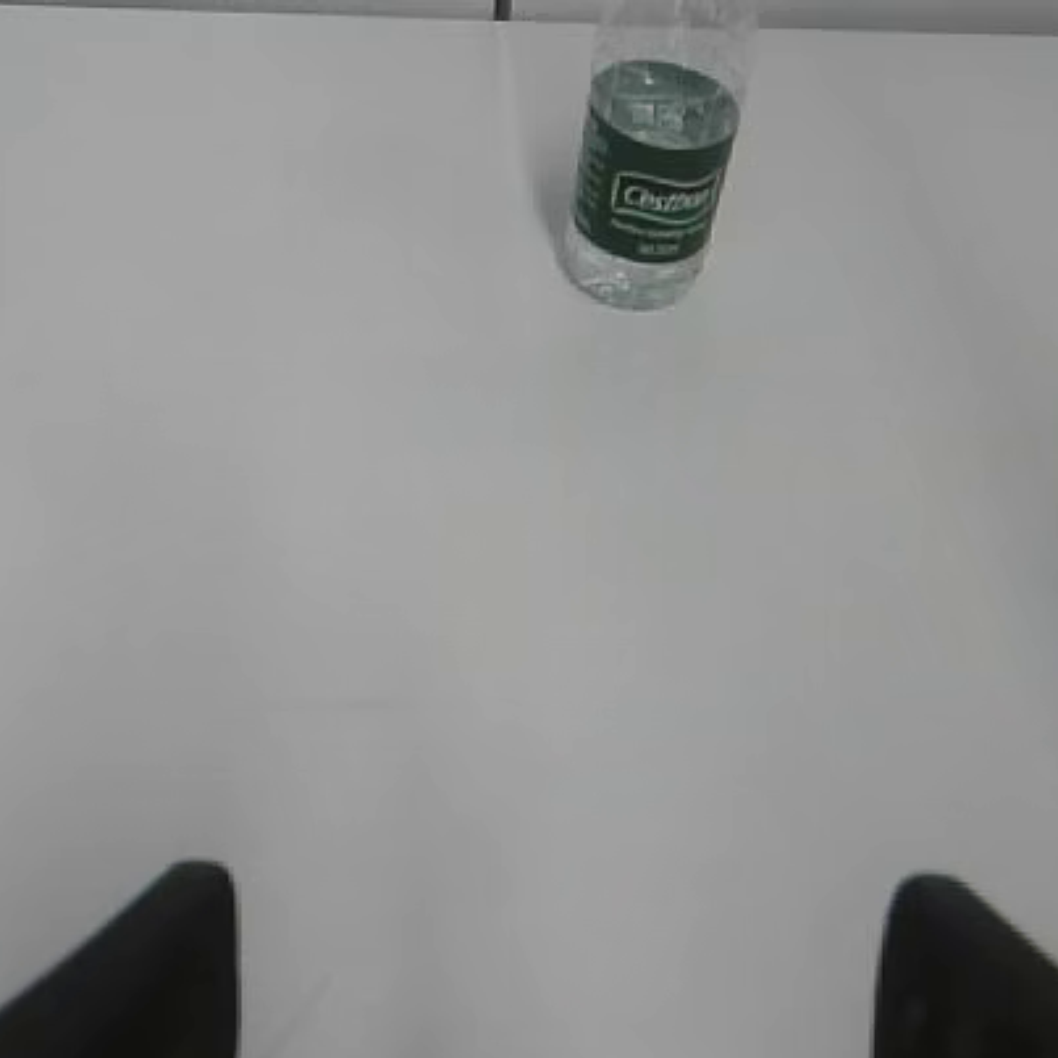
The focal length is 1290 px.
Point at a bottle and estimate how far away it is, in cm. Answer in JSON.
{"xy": [668, 77], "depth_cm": 46.6}
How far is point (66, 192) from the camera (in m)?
0.55
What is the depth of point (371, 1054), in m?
0.33
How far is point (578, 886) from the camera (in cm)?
36.8
